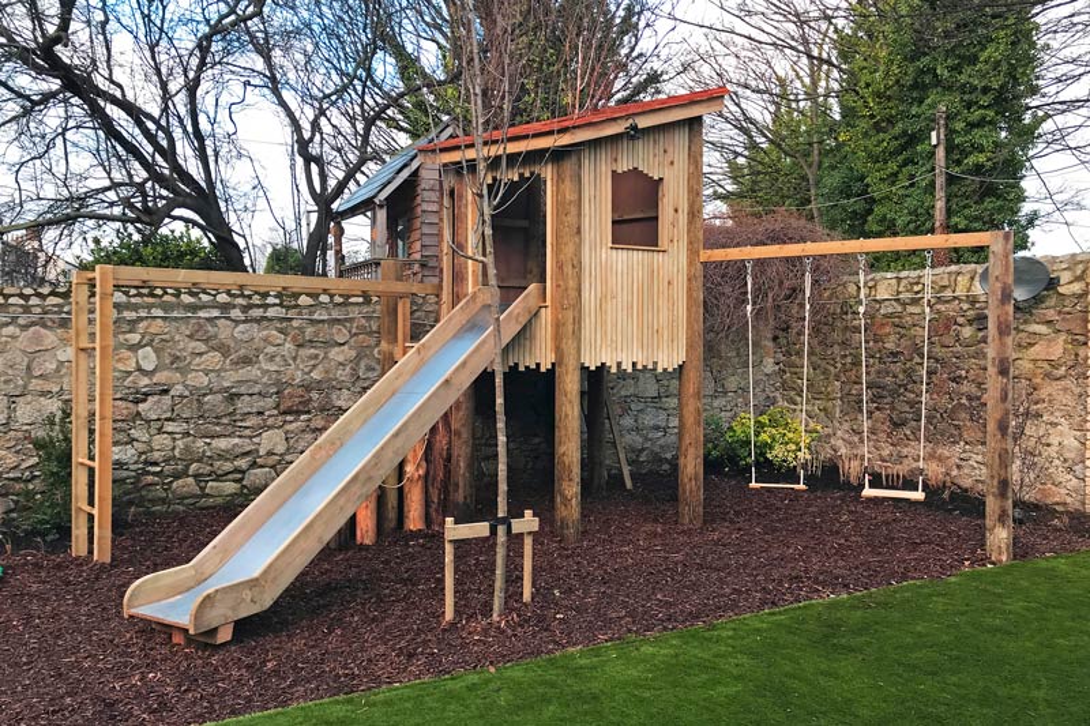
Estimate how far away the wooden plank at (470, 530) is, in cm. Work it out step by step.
Opposite edges: (444, 531), (490, 531)
Real size ≈ 28.6 cm
Size in pixels = 490 - 444 = 46 px
Focal length ≈ 850 px
Depth = focal length × real size / size in pixels = 850 × 28.6 / 46 = 528.5 cm
